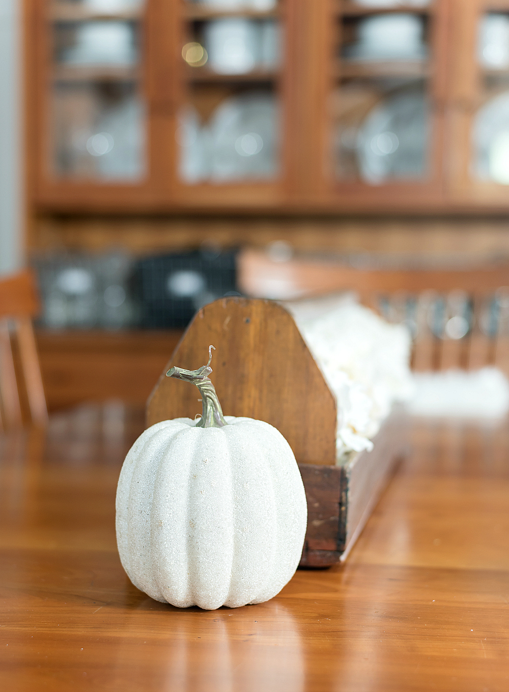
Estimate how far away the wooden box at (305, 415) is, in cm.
53.8
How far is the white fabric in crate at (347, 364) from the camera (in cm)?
65.1
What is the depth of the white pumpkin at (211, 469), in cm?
43.9
